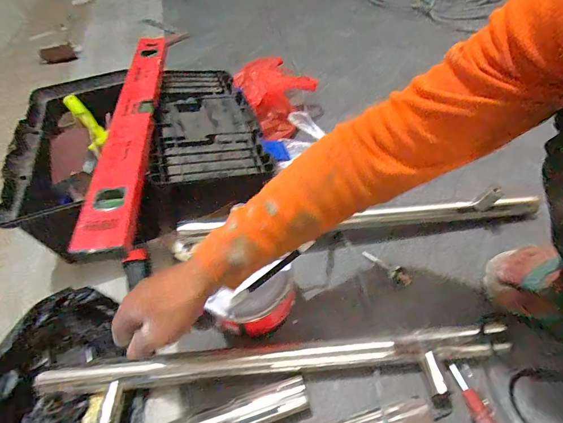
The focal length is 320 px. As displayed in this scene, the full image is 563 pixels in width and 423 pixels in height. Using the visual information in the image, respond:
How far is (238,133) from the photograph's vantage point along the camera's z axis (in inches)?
23.74

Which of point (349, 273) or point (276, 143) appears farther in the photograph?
point (276, 143)

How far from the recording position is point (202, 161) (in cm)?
52.8

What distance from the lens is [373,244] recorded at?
1.771ft

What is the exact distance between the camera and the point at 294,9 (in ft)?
3.991

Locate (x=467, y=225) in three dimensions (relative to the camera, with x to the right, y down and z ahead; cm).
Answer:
(31.9, 2.5, 54.6)

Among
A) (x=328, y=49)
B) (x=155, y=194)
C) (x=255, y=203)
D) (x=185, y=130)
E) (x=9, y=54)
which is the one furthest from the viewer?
(x=9, y=54)

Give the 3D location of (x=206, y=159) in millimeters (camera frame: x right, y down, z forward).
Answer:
(-126, -87, 535)

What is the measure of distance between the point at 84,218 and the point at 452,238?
1.817 feet

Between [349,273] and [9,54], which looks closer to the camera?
[349,273]

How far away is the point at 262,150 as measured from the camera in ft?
1.863

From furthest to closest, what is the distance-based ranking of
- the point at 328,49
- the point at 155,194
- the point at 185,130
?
the point at 328,49 → the point at 185,130 → the point at 155,194

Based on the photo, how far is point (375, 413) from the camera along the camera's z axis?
0.366 metres

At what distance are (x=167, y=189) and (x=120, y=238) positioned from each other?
0.415ft

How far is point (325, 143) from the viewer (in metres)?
0.322

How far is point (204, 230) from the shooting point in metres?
0.504

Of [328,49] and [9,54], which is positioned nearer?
[328,49]

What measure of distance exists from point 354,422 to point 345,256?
0.776 feet

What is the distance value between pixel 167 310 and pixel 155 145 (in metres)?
0.329

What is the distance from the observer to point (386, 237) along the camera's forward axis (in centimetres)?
54.2

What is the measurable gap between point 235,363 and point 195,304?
0.519 feet

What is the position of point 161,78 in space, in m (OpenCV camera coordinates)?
(-0.255, -0.281, 0.672)

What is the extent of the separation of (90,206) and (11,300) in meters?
0.274
